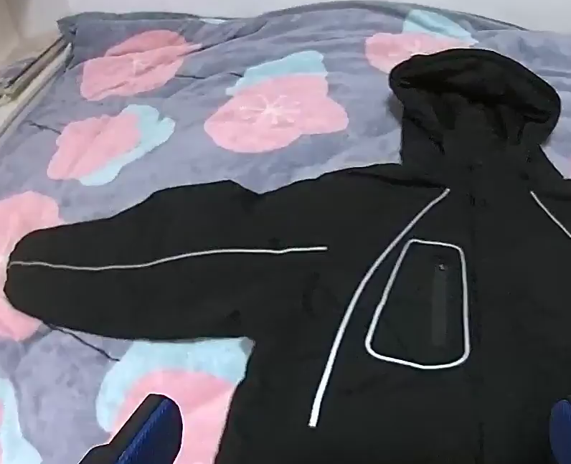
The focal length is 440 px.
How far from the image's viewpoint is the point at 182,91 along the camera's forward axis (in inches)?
33.36

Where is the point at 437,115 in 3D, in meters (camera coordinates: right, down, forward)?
(0.226, -0.182, 0.638)

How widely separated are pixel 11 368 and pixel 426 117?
0.687 metres

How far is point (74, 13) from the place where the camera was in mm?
1004

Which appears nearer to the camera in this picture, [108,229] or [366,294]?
[366,294]

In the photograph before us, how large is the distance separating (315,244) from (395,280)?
0.104 metres

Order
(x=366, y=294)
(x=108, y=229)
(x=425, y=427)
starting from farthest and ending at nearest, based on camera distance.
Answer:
1. (x=108, y=229)
2. (x=366, y=294)
3. (x=425, y=427)

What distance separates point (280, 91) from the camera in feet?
2.531

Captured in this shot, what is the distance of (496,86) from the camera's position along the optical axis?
24.92 inches

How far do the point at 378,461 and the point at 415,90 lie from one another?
536 mm

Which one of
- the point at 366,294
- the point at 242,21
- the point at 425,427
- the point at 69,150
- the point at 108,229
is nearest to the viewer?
the point at 425,427

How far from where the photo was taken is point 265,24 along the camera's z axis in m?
0.925

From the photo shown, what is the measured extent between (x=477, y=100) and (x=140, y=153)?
0.566m

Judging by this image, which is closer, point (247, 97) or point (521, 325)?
point (521, 325)

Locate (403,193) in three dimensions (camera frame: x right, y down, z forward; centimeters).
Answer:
(15.3, -5.2, 57.1)

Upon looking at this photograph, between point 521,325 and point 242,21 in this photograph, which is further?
point 242,21

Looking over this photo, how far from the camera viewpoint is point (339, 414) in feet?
1.303

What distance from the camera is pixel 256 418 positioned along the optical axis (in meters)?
0.404

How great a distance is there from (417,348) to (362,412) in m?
0.091

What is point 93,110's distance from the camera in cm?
85.8

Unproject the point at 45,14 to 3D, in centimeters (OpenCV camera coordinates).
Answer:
(-68.9, -59.4, 100.0)

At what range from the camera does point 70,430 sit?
0.434 metres

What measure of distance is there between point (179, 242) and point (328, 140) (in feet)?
0.924
